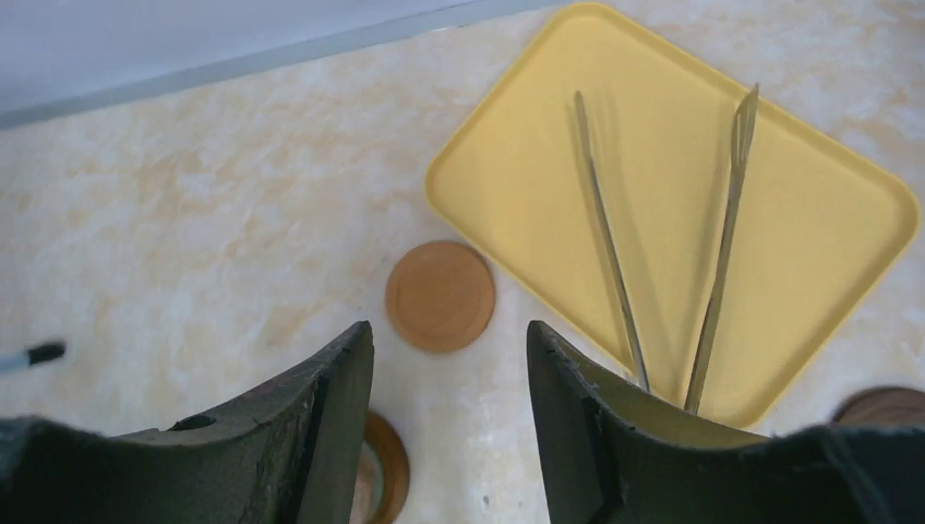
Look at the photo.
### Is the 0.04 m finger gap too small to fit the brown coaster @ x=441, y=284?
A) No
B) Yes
B

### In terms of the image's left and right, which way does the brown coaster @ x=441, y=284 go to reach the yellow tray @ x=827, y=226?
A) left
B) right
B

